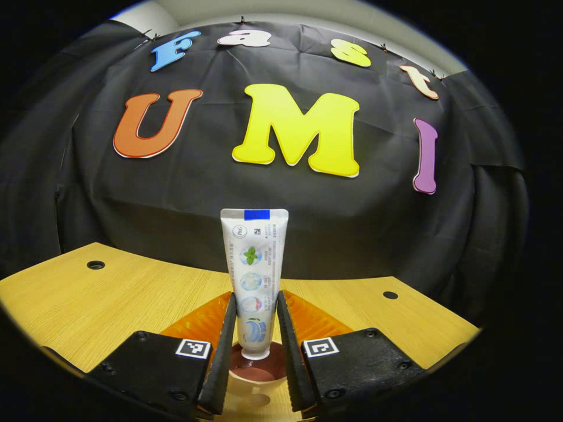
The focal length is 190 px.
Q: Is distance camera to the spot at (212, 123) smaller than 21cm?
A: No.
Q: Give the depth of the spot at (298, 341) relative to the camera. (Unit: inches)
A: ~3in.
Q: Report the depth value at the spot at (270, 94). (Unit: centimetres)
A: ~45cm.
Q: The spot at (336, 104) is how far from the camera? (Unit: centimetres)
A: ~47cm.
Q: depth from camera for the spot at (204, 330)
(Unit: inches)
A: ~3in.
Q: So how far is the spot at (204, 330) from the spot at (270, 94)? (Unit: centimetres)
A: ~60cm.
